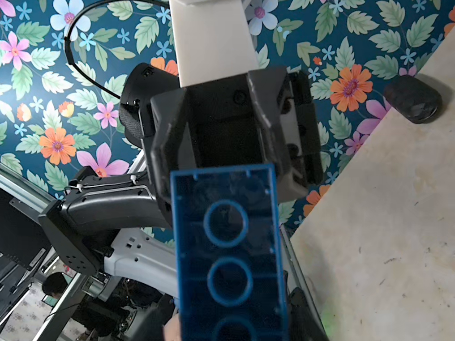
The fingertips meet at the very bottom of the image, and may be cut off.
1. How far must the end effector move forward until its tips are level with the long blue lego brick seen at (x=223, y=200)?
[A] 1.0 inches
[B] 0.5 inches
[B] 0.5 inches
2. which direction should the robot hand go, and how much, to face the long blue lego brick straight on
[A] right by 0.0 inches, then down by 1.4 inches
[B] right by 0.0 inches, then up by 1.4 inches
[B] right by 0.0 inches, then up by 1.4 inches
